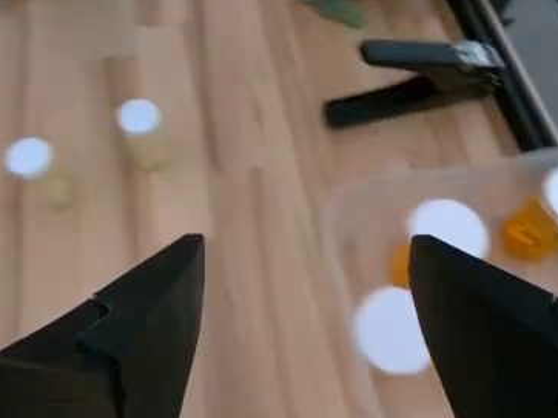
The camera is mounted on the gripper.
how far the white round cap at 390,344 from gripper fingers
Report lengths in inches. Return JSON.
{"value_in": 7.0}

